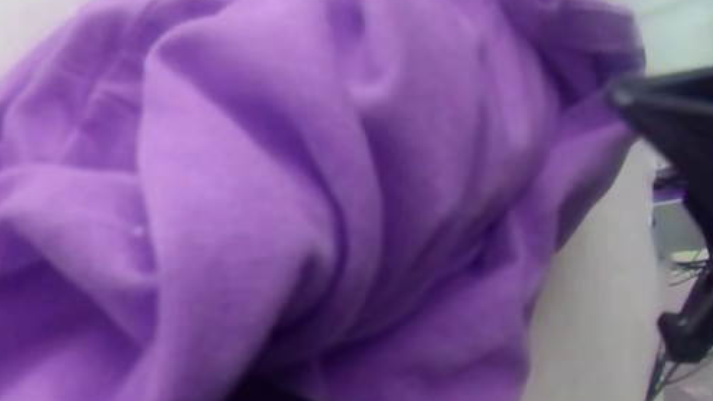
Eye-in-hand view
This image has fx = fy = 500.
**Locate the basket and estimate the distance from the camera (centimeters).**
can't see any basket

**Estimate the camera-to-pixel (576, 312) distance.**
20.2 cm

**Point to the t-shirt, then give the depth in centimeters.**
(344, 146), 7.9 cm

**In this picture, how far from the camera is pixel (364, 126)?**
8.6 cm

